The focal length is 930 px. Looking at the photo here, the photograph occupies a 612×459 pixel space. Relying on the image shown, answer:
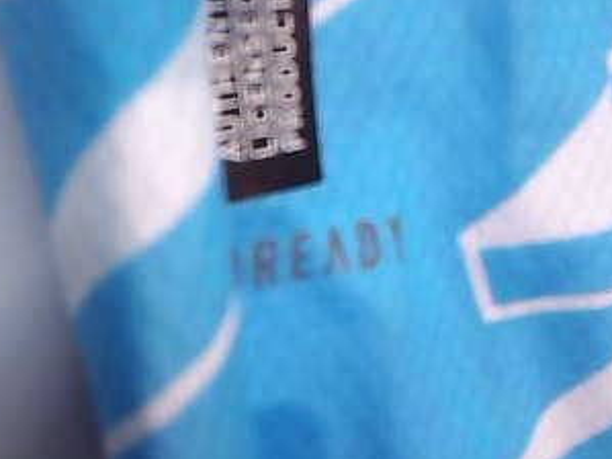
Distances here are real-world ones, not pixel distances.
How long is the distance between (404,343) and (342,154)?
0.075 ft

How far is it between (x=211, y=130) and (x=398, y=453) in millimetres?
49

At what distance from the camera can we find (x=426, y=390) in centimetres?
10.7

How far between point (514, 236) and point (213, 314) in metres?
0.048

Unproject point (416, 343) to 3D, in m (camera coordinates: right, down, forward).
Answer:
(0.013, 0.013, 0.105)

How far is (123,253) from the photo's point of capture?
0.073 meters

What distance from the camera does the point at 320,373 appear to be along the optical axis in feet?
0.331

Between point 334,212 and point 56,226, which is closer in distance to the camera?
point 56,226

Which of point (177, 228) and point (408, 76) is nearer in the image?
point (177, 228)

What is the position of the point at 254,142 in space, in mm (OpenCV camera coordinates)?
(-5, -9, 93)

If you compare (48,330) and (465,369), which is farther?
(465,369)

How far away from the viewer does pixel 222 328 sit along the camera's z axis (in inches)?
3.07

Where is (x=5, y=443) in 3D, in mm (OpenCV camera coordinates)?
(-28, 20, 87)

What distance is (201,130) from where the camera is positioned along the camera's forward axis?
7.4 cm

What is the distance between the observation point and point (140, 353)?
7.4 centimetres

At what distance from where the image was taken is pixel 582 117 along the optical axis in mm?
113

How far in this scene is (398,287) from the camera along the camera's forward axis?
10.4cm

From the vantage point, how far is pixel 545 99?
0.109 meters

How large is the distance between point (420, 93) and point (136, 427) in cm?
4.8

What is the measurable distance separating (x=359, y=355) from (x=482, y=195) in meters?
0.024

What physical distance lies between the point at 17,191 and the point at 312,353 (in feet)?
0.117
